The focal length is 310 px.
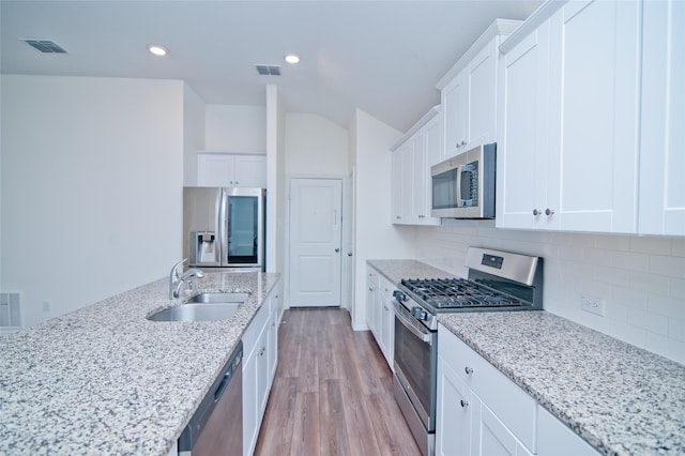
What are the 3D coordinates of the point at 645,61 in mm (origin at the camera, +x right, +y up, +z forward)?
(878, 481, 894)

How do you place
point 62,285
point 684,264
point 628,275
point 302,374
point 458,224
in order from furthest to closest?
point 62,285
point 302,374
point 458,224
point 628,275
point 684,264

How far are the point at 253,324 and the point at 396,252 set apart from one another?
257 centimetres

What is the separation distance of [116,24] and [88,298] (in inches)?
113

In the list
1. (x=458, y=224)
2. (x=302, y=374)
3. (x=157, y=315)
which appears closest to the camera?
(x=157, y=315)

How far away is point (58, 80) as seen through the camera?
346 cm

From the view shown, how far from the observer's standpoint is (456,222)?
6.84ft

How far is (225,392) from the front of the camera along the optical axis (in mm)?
1146

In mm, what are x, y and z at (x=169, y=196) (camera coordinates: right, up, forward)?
(-1984, 362, 3545)

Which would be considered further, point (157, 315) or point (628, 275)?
point (157, 315)

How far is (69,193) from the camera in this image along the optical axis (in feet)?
11.4

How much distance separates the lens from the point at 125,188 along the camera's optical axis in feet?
11.6

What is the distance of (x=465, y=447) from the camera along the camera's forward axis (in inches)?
53.9

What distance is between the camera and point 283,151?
4.35 m

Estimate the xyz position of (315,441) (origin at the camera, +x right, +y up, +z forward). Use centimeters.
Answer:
(-17, -137, 198)

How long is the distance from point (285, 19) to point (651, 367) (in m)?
2.97

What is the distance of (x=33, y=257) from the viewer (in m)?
3.47

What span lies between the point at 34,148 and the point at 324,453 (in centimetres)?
432

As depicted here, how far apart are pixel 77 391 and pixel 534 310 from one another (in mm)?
2002

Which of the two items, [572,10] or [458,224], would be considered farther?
[458,224]

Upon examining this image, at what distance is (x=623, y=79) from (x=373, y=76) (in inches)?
94.7

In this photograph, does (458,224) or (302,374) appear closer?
(458,224)

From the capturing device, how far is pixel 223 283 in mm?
2359
